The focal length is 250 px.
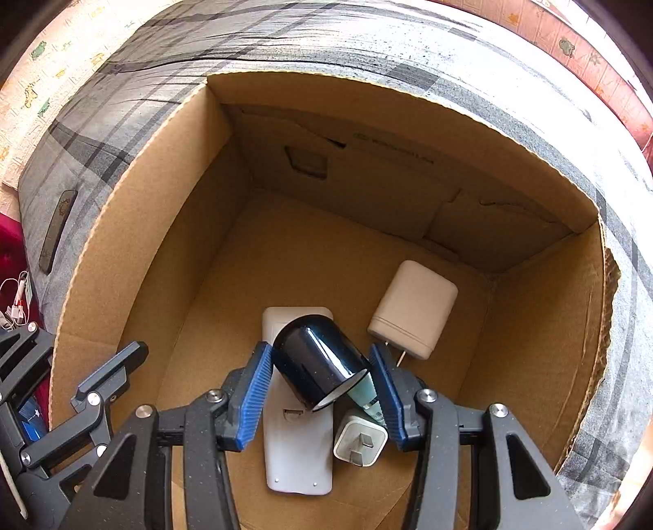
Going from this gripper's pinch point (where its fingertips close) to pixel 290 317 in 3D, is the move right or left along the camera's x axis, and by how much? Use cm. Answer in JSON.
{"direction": "left", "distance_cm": 2.0}

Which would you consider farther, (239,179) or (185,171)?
(239,179)

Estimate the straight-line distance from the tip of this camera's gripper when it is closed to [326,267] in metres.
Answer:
0.065

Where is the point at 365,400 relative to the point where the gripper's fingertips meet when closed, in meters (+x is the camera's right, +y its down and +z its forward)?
(0.024, 0.030, 0.002)

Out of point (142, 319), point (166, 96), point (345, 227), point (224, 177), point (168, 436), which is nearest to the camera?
point (168, 436)

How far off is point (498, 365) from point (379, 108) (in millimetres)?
149

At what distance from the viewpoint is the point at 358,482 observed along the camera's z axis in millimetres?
137

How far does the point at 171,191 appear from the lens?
0.354 feet

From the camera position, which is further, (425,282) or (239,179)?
(239,179)

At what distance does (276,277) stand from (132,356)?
11.0 centimetres

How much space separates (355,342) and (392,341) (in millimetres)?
31

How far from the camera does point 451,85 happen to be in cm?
21.0

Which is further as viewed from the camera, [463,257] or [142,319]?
[463,257]

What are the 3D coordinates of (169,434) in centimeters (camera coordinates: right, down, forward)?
(-5.1, 5.0, 6.1)

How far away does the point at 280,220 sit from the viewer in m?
0.184

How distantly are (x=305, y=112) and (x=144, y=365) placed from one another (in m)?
0.189

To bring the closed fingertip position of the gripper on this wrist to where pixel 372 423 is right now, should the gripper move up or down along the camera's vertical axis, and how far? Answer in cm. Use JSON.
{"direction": "down", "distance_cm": 4.3}

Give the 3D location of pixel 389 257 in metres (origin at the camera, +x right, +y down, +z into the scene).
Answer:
(0.047, -0.018, 0.171)

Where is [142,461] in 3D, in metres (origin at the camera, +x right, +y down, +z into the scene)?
(-0.050, 0.050, 0.043)

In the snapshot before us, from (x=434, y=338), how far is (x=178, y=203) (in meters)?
0.162

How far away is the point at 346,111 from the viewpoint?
0.093 m

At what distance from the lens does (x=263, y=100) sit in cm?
10.1

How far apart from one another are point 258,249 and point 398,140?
12.3 cm

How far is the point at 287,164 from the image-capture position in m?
0.152

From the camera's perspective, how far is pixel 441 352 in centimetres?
15.3

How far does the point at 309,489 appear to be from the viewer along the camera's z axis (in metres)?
0.125

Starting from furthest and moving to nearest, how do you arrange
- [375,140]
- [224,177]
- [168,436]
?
[224,177], [375,140], [168,436]
